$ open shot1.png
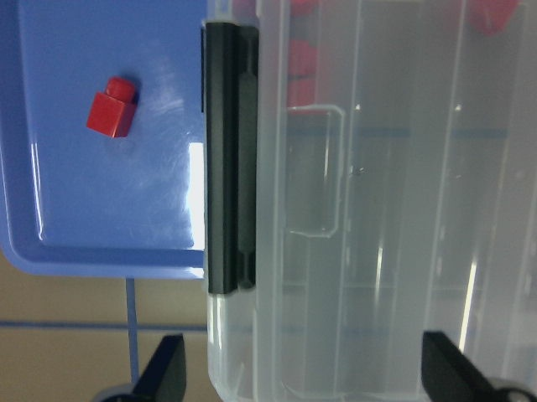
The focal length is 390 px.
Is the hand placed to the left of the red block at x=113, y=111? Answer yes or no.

No.

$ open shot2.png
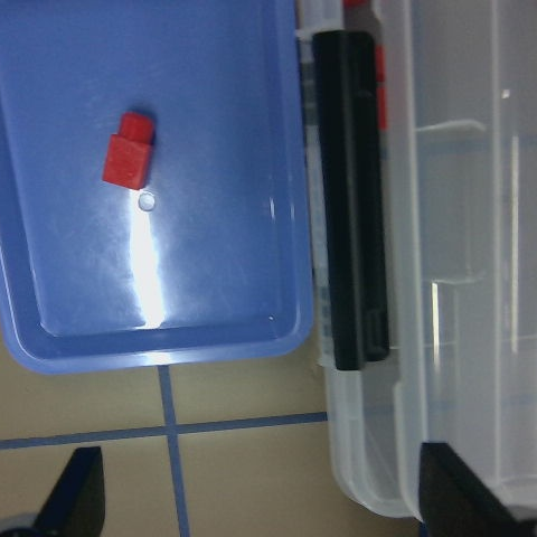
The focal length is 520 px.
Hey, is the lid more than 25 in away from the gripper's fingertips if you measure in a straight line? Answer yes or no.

No.

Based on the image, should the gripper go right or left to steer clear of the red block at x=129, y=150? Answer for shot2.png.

Right.

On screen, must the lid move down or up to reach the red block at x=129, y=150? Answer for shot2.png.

Up.

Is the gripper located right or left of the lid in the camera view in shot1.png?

Right.

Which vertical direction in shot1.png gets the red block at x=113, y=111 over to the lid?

Down.

